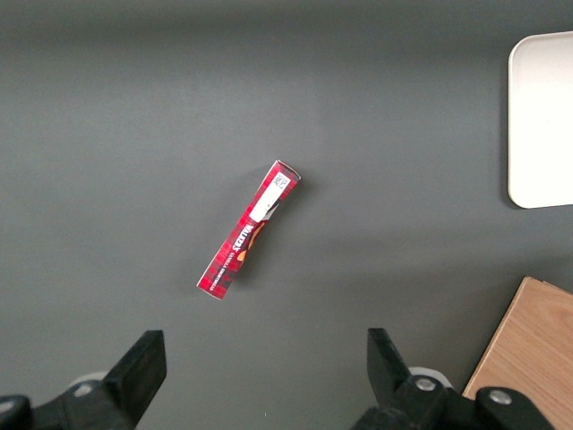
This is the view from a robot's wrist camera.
Query: Can you measure the spot at pixel (34, 252) to the spot at pixel (106, 385)? I need it in centimeters. Leave out the unit.
Result: 59.3
Query: does the spot at pixel (106, 385) sit further than 23cm away from the lens
Answer yes or no.
Result: No
Query: How far away does the spot at pixel (276, 308) sit from the point where this was shot? I need it in centimeters. Leave out the unit.
Result: 58.8
Query: How far is the spot at pixel (489, 368) from where the picture was taken? I need it in centimeters. Leave out the unit.
Result: 56.4
Query: What's the z-distance of the spot at pixel (34, 252) from the camera? I need it in centimeters. Leave out the unit.
Result: 56.9
Query: Camera distance of the spot at pixel (128, 272)? I need it in centimeters. Leave out the unit.
Result: 57.5
